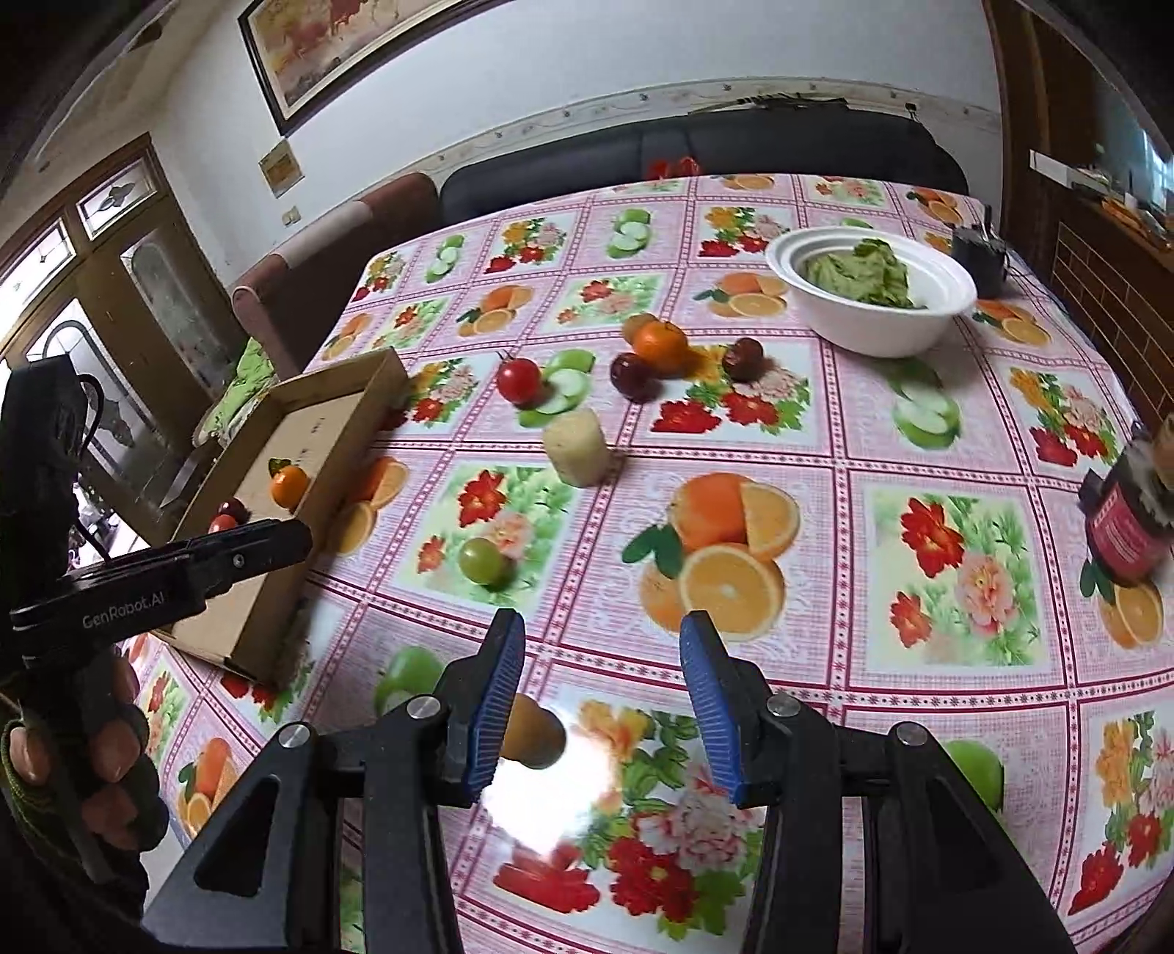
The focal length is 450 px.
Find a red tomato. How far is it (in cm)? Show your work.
Location: (519, 379)
Endpoints: (496, 381), (541, 381)
Apparent span = 541 - 496 = 45 px
True span ~ 3.1 cm
Distance = focal length * true span / apparent span = 450 * 3.1 / 45 = 31.0 cm
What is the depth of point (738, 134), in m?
0.97
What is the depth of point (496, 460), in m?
0.28
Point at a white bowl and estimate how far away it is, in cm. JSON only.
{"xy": [939, 282], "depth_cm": 22.0}
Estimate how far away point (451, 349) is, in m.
0.39
